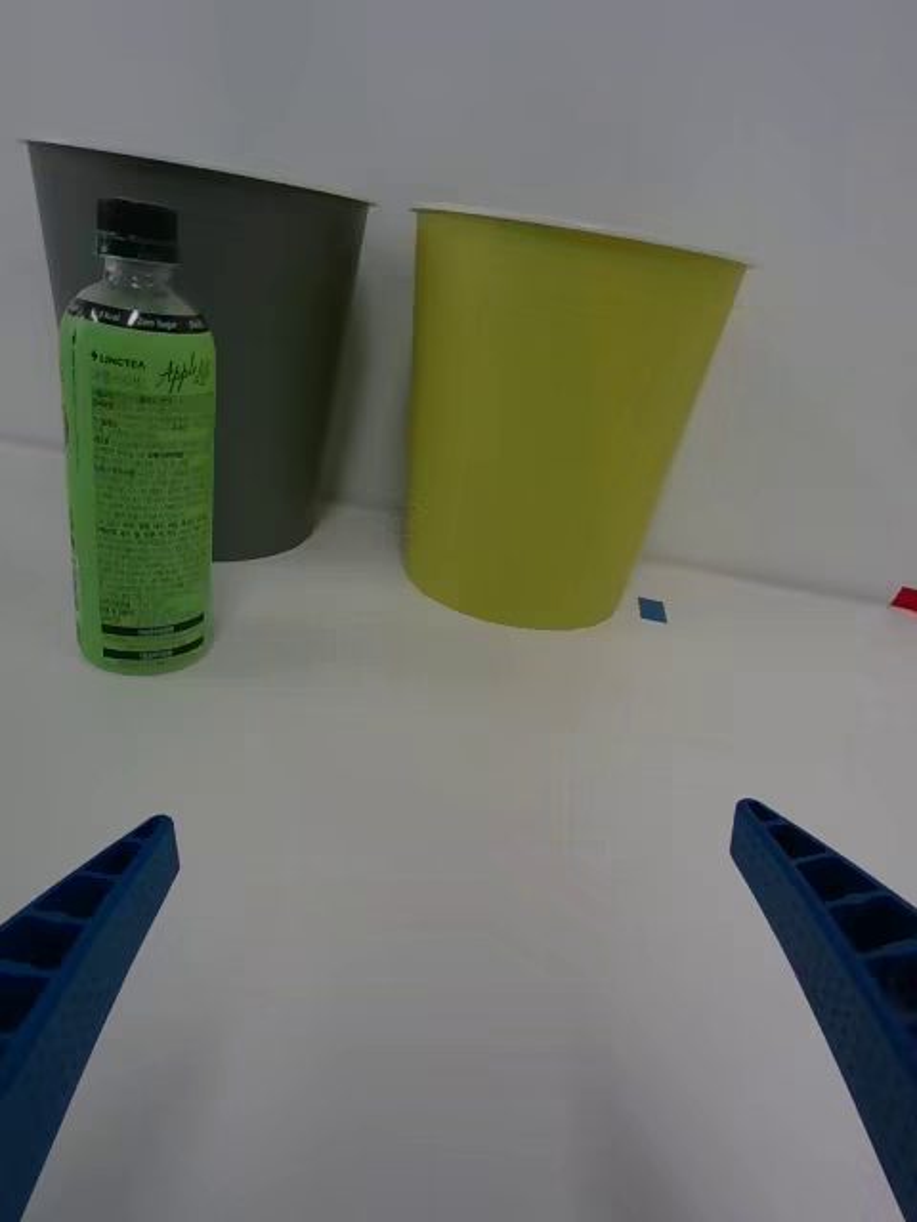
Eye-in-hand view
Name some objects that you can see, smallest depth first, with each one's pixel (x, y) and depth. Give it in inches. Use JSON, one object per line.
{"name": "green plastic bottle", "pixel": [138, 382], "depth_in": 11.8}
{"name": "yellow bin", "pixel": [558, 371], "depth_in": 15.7}
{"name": "dark gray bin", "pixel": [272, 266], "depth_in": 16.0}

